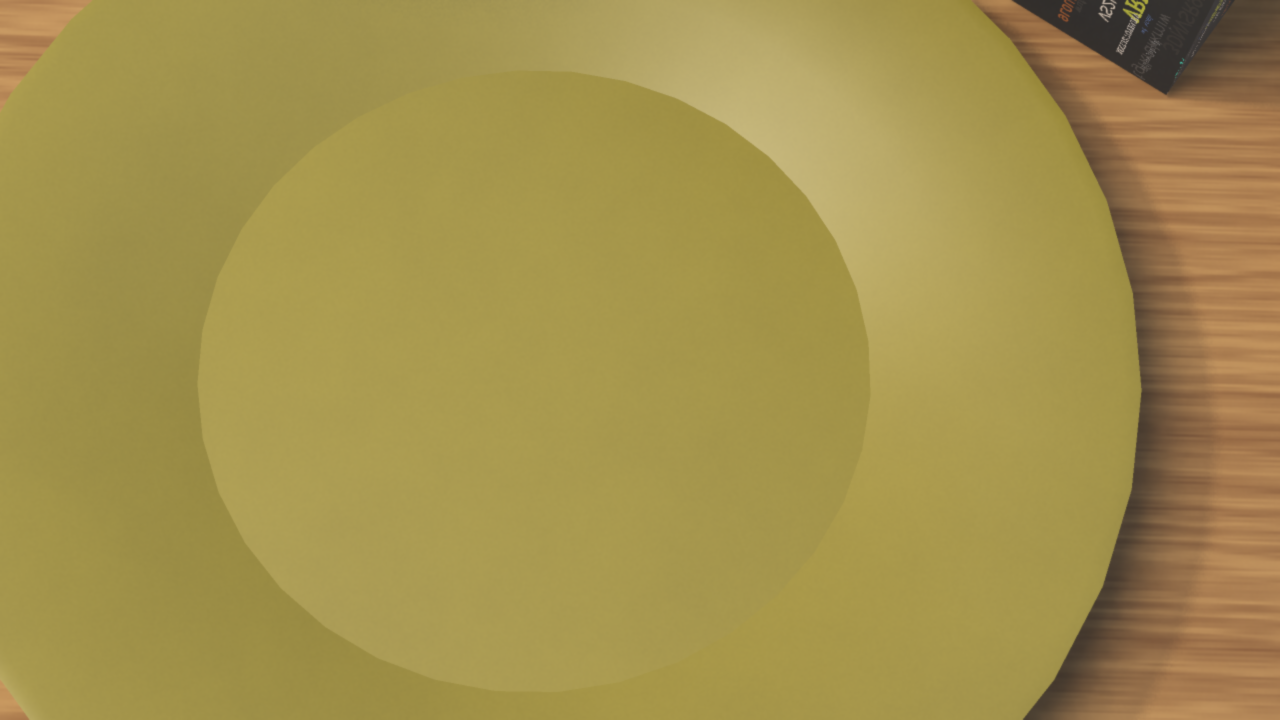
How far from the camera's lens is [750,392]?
0.389 metres

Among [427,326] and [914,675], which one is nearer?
[914,675]

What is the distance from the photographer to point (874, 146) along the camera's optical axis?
403 millimetres

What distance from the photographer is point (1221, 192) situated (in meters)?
0.412

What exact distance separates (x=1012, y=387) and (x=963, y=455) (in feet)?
0.050

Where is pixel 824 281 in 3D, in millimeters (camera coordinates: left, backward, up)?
(-34, -398, 15)

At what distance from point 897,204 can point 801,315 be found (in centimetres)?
2.8

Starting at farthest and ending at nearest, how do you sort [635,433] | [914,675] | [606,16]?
[606,16], [635,433], [914,675]

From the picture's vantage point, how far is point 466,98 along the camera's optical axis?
411 millimetres

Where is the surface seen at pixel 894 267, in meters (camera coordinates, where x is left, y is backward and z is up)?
(-0.047, -0.396, 0.017)

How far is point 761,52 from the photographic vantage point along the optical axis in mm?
410

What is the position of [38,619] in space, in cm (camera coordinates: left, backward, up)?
(10.0, -35.6, -4.3)

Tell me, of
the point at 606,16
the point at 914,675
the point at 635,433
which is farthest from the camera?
the point at 606,16

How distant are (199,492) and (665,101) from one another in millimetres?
116

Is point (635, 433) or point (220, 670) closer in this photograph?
point (220, 670)

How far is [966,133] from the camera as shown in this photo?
39.9 cm

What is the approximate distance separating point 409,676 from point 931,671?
0.089 meters

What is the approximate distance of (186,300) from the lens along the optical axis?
0.391m

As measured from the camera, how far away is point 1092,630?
0.378 m

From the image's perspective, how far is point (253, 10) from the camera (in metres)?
0.406

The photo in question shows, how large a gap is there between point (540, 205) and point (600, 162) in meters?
0.015

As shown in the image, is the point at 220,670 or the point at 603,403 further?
the point at 603,403
